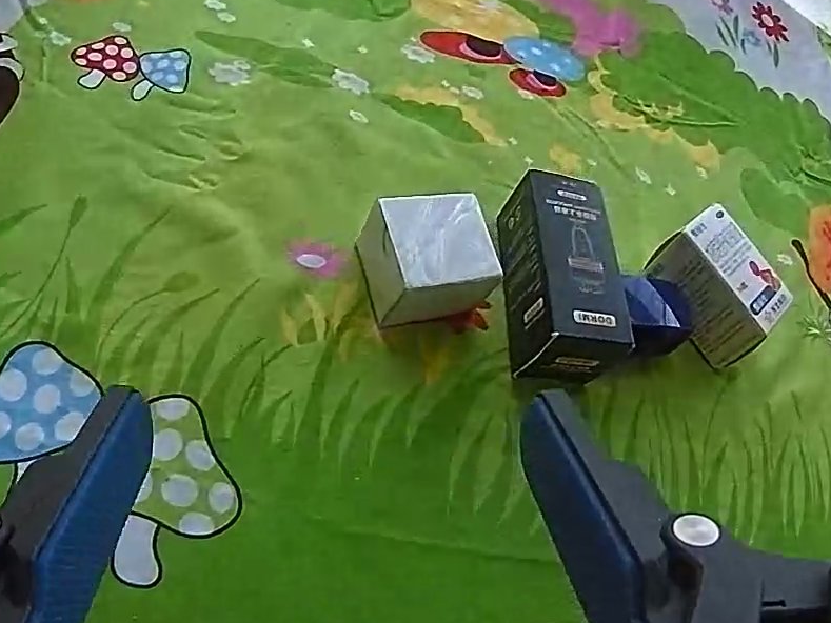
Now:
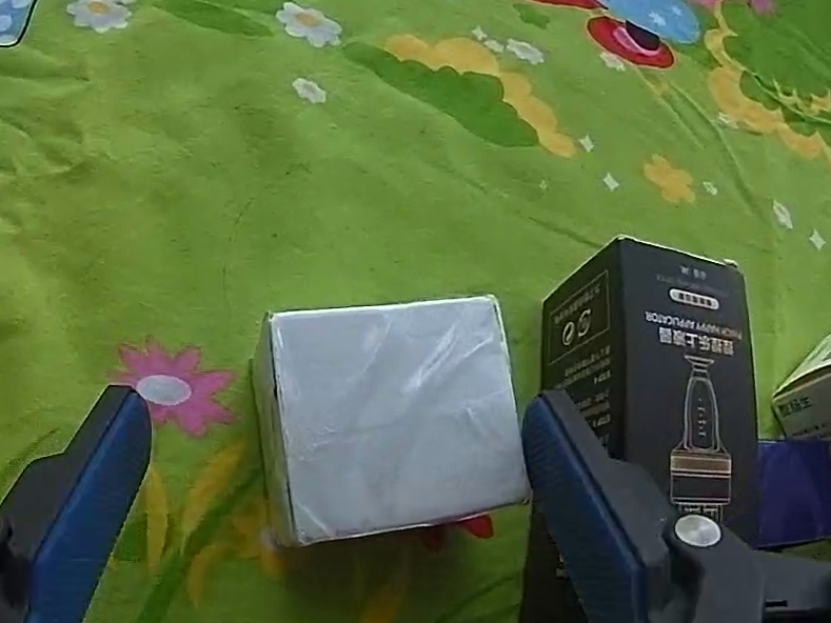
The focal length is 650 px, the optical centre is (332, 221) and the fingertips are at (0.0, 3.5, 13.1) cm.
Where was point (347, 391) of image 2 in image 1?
[416, 231]
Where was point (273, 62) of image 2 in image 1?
[336, 102]
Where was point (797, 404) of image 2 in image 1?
[658, 270]
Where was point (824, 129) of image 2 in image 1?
[676, 126]
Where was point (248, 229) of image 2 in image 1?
[341, 184]
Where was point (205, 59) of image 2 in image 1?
[298, 100]
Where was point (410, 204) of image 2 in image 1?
[421, 170]
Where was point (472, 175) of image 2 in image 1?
[451, 157]
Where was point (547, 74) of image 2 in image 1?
[486, 104]
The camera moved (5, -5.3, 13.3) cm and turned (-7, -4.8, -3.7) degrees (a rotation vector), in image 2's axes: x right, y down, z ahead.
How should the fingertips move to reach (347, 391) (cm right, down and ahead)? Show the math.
In image 1: (416, 231)
Lens distortion: small
Corrected for the turn = (416, 231) rotated by (7, 4.8, 3.7) degrees = (474, 158)
Shift in y = 158 − 391 = -233 px
Pixels from centre = 158 − 221 = -63 px
Depth = (focal length × move down − pixels from centre × move ahead) / shift = (650 × (-5.3) − (-63) × 13.3) / (-233) = (-3445 − (-837.9)) / (-233) = -2607.1 / (-233) = 11.2 cm
Right of the camera = (x − centre x) × depth / focal length = (347 − 332) × 11.2 / 650 = 0.3 cm
Down from the camera = (y − centre y) × depth / focal length = (391 − 221) × 11.2 / 650 = 2.9 cm
Offset = (right, down, depth) − fingertips = (0.3, 2.9, 11.2) − (0.0, 3.5, 13.1) = (0.3, -0.6, -1.9) cm
Between the fingers? yes
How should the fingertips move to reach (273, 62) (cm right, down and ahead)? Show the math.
In image 1: (336, 102)
Lens distortion: small
Corrected for the turn = (336, 102) rotated by (7, 4.8, 3.7) degrees = (402, 19)
Shift in x = 402 − 273 = 129 px
Pixels from centre = 402 − 332 = 70 px
Depth = (focal length × move right − pixels from centre × move ahead) / shift = (650 × 5 − 70 × 13.3) / 129 = (3250 − 931) / 129 = 2319 / 129 = 18.0 cm
Right of the camera = (x − centre x) × depth / focal length = (273 − 332) × 18.0 / 650 = -1.6 cm
Down from the camera = (y − centre y) × depth / focal length = (62 − 221) × 18.0 / 650 = -4.4 cm
Offset = (right, down, depth) − fingertips = (-1.6, -4.4, 18.0) − (0.0, 3.5, 13.1) = (-1.6, -7.9, 4.9) cm
Between the fingers? no
